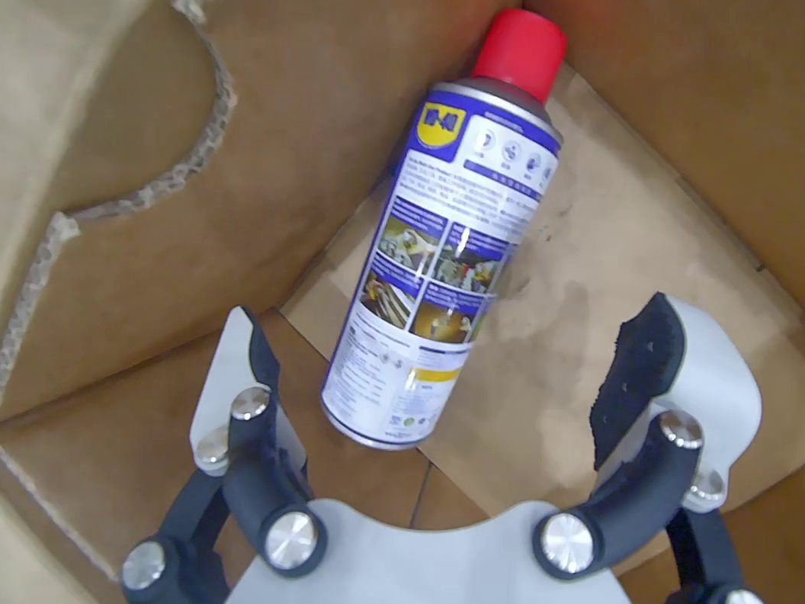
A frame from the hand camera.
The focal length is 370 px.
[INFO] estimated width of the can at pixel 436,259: 58 millimeters
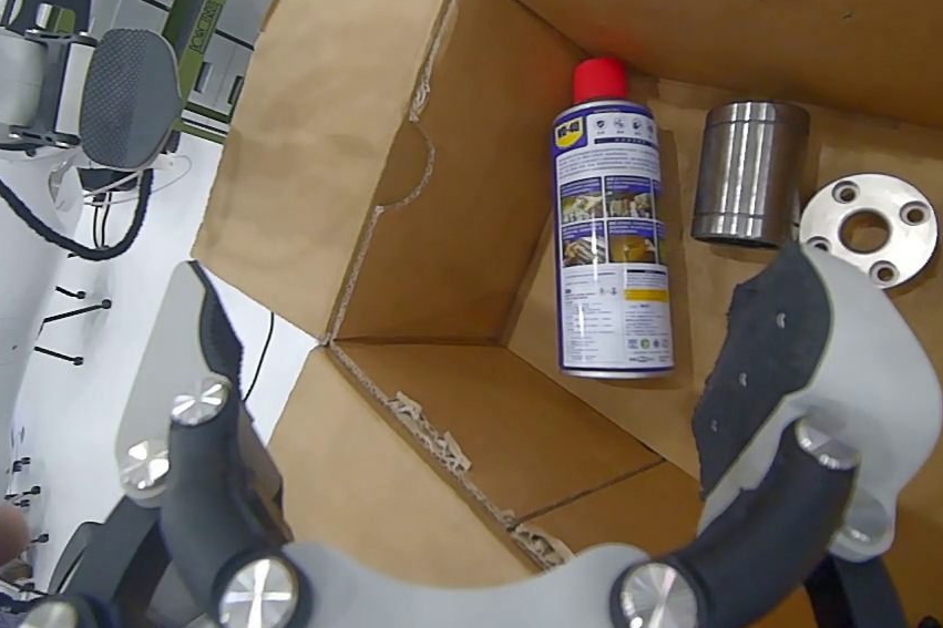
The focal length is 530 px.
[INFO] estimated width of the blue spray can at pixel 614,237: 59 millimeters
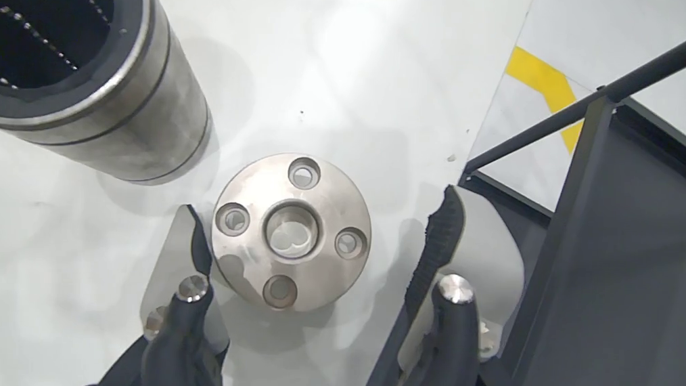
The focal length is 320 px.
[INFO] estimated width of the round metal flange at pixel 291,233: 54 millimeters
